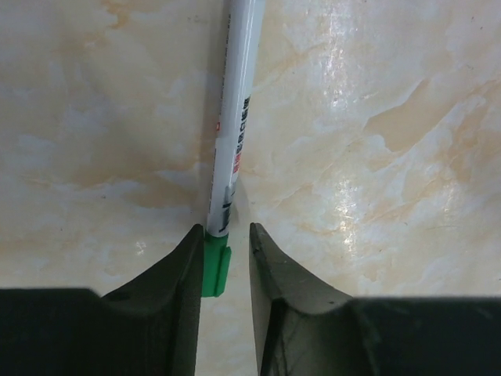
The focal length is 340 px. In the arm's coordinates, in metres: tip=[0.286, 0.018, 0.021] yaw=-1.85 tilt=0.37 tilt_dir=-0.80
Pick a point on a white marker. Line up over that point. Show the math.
White marker: pixel (229, 153)
Spot straight below the gripper: (225, 226)
Gap right in the picture ~ 0.001 m
Gap up in the picture ~ 0.037 m
Picture right, in the arm's axes = (cos(yaw), sin(yaw)) = (cos(-1.85), sin(-1.85)) = (-0.276, -0.961)
Picture up, in the arm's axes = (-sin(yaw), cos(yaw)) = (0.961, -0.276)
Move = gap right * picture right + gap up * picture up = 0.001 * (-0.276, -0.961) + 0.037 * (0.961, -0.276) = (0.035, -0.011) m
New position = tip + move = (0.286, 0.018) + (0.035, -0.011) = (0.321, 0.007) m
Length of the move = sqrt(0.035**2 + (-0.011)**2) = 0.037 m
Lined up before moving (within 0.02 m)? 0.037 >= 0.02, so no
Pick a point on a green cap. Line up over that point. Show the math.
Green cap: pixel (218, 252)
Spot straight below the gripper: (225, 226)
Gap right in the picture ~ -0.004 m
Gap up in the picture ~ -0.013 m
Picture right, in the arm's axes = (cos(yaw), sin(yaw)) = (cos(-1.85), sin(-1.85)) = (-0.276, -0.961)
Picture up, in the arm's axes = (-sin(yaw), cos(yaw)) = (0.961, -0.276)
Move = gap right * picture right + gap up * picture up = -0.004 * (-0.276, -0.961) + (-0.013) * (0.961, -0.276) = (-0.011, 0.007) m
New position = tip + move = (0.286, 0.018) + (-0.011, 0.007) = (0.275, 0.025) m
Length of the move = sqrt((-0.011)**2 + 0.007**2) = 0.013 m
Lined up before moving (within 0.02 m)? 0.013 < 0.02, so yes
